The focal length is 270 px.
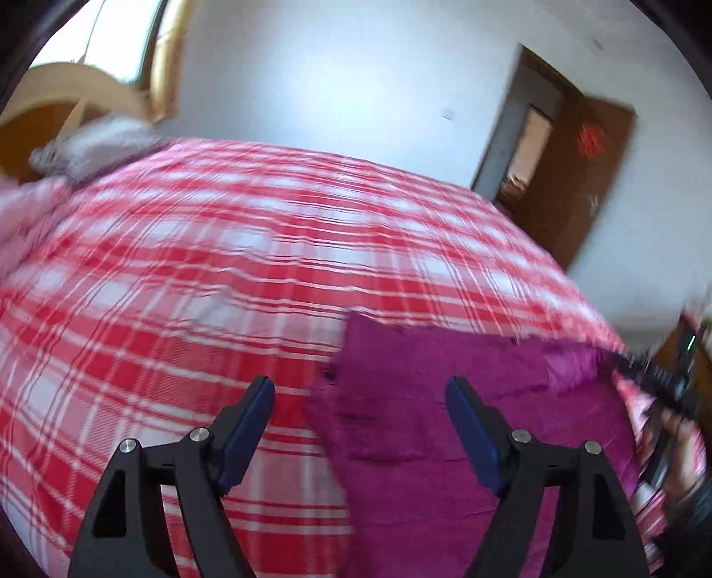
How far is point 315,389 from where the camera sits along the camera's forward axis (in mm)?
235

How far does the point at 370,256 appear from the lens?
43.8 centimetres

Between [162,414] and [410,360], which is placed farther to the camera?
[410,360]

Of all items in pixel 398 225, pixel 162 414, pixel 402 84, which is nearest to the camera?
pixel 162 414

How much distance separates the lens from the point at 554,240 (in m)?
1.966

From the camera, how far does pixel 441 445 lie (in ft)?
0.679

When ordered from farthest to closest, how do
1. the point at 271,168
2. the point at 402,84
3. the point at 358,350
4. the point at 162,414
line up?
the point at 402,84 → the point at 271,168 → the point at 358,350 → the point at 162,414

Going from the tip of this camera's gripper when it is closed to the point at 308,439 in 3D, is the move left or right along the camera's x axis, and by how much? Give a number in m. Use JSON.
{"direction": "left", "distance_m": 0.040}

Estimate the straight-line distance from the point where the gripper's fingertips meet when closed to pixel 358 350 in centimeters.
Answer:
14.2

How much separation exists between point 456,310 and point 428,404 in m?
0.191

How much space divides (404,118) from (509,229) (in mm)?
1454

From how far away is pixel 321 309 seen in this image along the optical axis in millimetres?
323

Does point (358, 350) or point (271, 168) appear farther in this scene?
point (271, 168)

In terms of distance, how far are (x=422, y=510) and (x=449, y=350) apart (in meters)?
0.183

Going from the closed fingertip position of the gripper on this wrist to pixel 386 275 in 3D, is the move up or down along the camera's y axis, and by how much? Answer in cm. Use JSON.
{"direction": "up", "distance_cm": 8.0}

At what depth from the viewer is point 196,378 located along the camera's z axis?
8.18 inches

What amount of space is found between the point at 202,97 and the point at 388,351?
89.79 inches

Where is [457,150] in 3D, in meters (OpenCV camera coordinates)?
(0.825, -1.296, 1.905)

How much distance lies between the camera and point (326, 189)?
654 millimetres

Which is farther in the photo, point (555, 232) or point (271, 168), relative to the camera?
point (555, 232)

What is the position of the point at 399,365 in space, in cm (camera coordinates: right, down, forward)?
(4.1, 6.0, 26.7)

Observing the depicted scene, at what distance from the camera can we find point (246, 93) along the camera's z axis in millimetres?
1425

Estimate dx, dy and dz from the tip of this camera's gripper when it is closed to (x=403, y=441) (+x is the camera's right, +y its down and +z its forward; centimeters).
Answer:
(3.8, 7.9, 7.6)

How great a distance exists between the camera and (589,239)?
63.23 inches

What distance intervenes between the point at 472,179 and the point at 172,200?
2334 millimetres

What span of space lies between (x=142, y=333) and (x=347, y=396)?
8.64 inches

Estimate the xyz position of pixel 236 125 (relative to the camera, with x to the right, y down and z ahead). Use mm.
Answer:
(-917, -1353, 1576)
